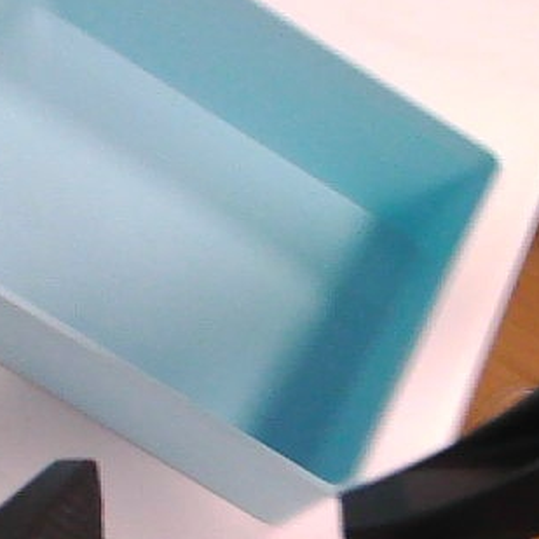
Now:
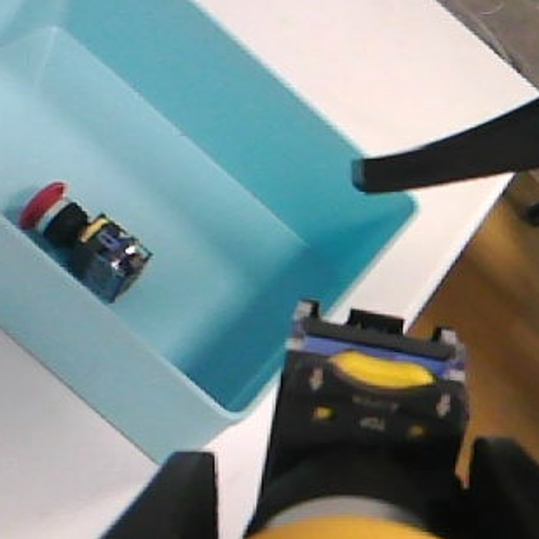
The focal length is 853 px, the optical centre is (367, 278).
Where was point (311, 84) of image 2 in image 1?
[345, 15]
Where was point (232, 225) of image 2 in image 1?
[286, 211]
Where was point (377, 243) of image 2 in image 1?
[456, 208]
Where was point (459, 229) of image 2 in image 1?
out of view
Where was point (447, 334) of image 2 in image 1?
moved
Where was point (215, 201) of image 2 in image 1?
[261, 186]
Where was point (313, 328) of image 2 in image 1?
moved
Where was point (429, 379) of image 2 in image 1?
moved
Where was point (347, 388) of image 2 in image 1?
moved
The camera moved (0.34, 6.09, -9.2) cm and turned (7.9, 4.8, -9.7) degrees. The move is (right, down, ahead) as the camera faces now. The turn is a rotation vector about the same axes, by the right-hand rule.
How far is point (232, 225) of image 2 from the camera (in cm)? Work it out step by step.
Match in image 1: (286, 211)
Lens distortion: small
Without the rotation = (286, 211) rotated by (-7.9, -4.8, 9.7) degrees = (216, 309)
Shift in y = 309 - 225 = 84 px
Pixels from centre = 309 - 278 = 31 px
Depth = (focal length · move down - pixels from centre · move ahead) / shift = (853 · 6.09 - 31 · (-9.2)) / 84 = (5194.77 - (-285.2)) / 84 = 5479.97 / 84 = 65.2 cm
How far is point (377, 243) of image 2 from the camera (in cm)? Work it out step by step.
Match in image 1: (456, 208)
Lens distortion: small
Without the rotation = (456, 208) rotated by (-7.9, -4.8, 9.7) degrees = (385, 335)
Shift in y = 335 - 243 = 92 px
Pixels from centre = 335 - 278 = 57 px
Depth = (focal length · move down - pixels from centre · move ahead) / shift = (853 · 6.09 - 57 · (-9.2)) / 92 = (5194.77 - (-524.4)) / 92 = 5719.17 / 92 = 62.2 cm
